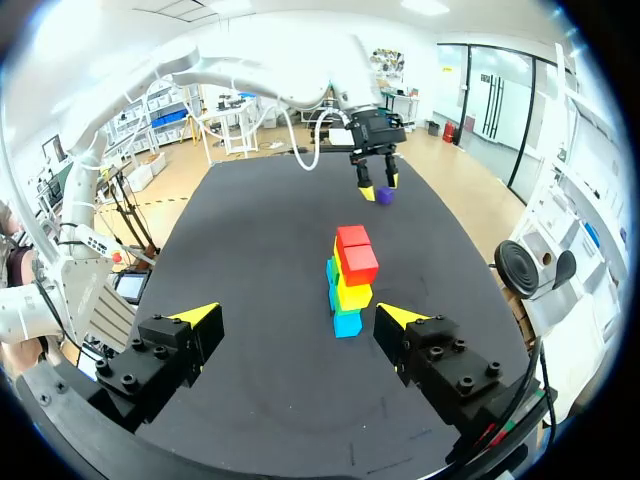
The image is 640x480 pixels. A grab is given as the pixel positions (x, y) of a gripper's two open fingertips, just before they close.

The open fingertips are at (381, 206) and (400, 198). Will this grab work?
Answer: No

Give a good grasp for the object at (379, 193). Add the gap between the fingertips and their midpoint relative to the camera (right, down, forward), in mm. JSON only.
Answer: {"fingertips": [[378, 204], [396, 195]], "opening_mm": 71, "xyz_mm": [191, -79, 471]}

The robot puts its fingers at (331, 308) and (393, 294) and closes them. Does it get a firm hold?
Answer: No

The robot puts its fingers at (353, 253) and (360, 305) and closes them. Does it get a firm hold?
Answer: No

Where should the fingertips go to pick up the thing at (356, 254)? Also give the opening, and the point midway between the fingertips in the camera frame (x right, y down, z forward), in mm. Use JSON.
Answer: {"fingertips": [[323, 273], [380, 261]], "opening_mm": 69, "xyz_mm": [53, 39, 233]}

